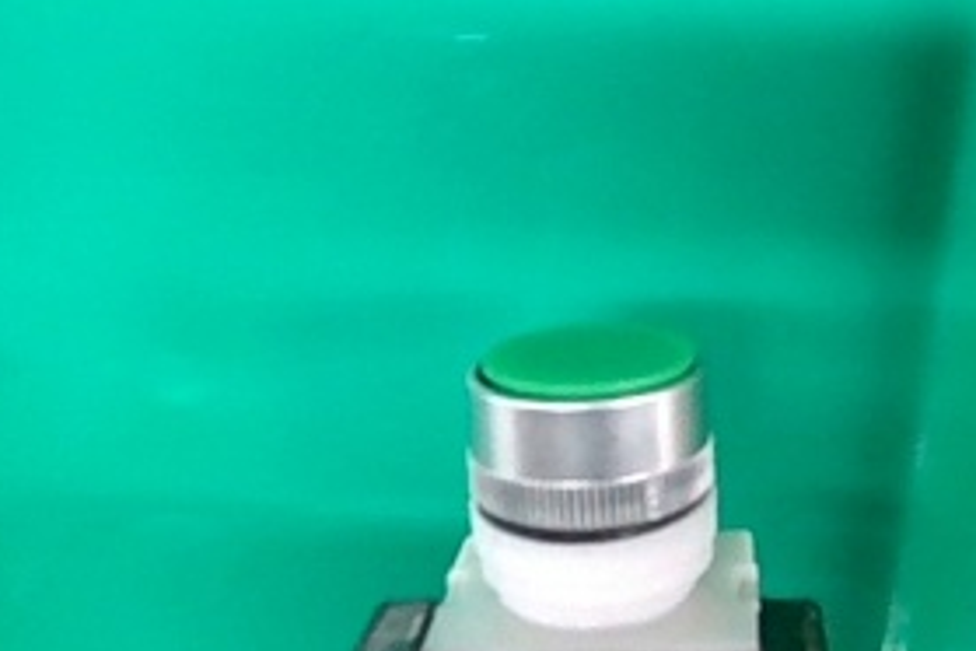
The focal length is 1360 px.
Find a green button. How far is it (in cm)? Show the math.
Location: (571, 365)
Edges: (481, 364), (694, 364)
Span in the image = 694 - 481 = 213 px
Physical span ≈ 2.4 cm
Distance from the camera = focal length · physical span / span in the image = 1360 · 2.4 / 213 = 15.3 cm
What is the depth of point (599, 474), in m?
0.141
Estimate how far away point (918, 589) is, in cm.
19.7
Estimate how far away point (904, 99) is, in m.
0.181
